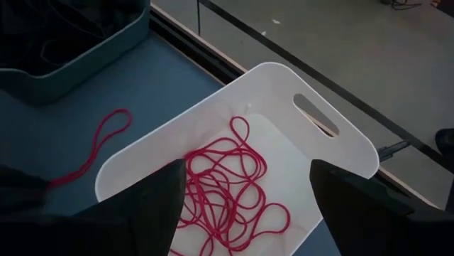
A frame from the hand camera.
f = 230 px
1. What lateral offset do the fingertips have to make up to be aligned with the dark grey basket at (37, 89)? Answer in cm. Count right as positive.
-20.8
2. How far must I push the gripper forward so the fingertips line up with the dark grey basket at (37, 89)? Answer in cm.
13.8
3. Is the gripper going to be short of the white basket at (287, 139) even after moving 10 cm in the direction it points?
Yes.
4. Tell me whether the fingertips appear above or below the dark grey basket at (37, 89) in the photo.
Below.
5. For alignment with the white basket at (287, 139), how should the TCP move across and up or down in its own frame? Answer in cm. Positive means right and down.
[5.8, 5.2]
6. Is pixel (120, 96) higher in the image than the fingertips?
Yes.
